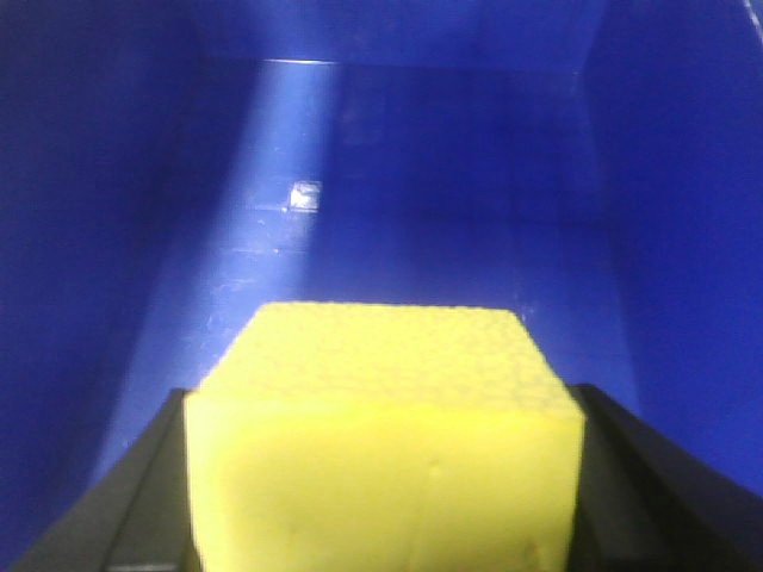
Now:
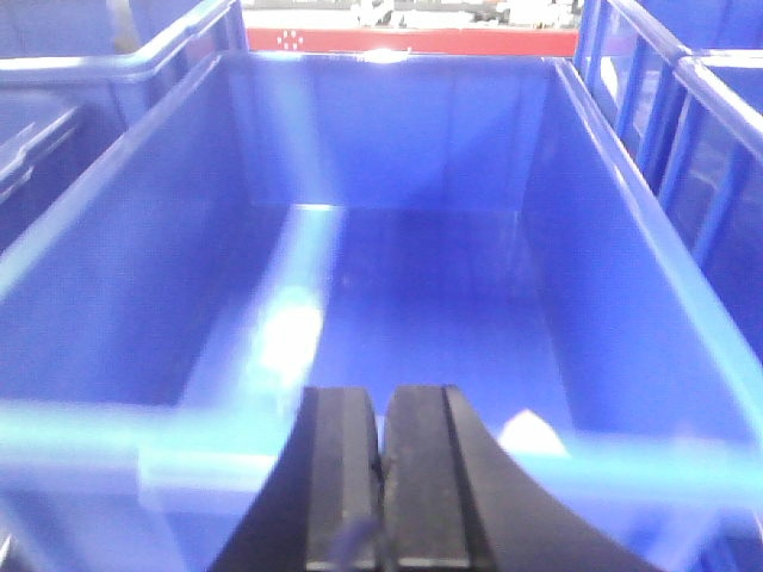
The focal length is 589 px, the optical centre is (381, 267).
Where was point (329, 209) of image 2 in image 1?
[315, 66]
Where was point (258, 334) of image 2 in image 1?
[224, 278]
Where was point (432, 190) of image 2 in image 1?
[460, 37]
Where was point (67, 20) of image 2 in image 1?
out of view
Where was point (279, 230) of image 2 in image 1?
[247, 101]
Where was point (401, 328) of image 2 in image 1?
[419, 266]
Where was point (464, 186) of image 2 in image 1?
[507, 32]
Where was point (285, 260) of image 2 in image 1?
[257, 152]
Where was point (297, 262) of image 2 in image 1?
[274, 156]
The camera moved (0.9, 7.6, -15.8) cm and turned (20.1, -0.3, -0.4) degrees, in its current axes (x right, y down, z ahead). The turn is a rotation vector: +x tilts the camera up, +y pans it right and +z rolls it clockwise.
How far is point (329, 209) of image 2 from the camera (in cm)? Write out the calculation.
In image 1: (315, 66)
Lens distortion: small
With the camera's turn undone = (315, 66) rotated by (-20.1, 0.3, 0.4) degrees = (322, 280)
Disparity in y = 280 - 209 = 71 px
Pixels from centre = 280 - 267 = 13 px
Depth = (focal length · move down - pixels from centre · move ahead) / disparity = (589 · 7.6 - 13 · (-15.8)) / 71 = (4476.4 - (-205.4)) / 71 = 4681.8 / 71 = 65.9 cm
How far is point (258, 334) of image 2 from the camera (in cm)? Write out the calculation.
In image 1: (224, 278)
Lens distortion: small
With the camera's turn undone = (224, 278) rotated by (-20.1, 0.3, 0.4) degrees = (215, 494)
Disparity in y = 494 - 334 = 160 px
Pixels from centre = 494 - 267 = 227 px
Depth = (focal length · move down - pixels from centre · move ahead) / disparity = (589 · 7.6 - 227 · (-15.8)) / 160 = (4476.4 - (-3586.6)) / 160 = 8063 / 160 = 50.4 cm
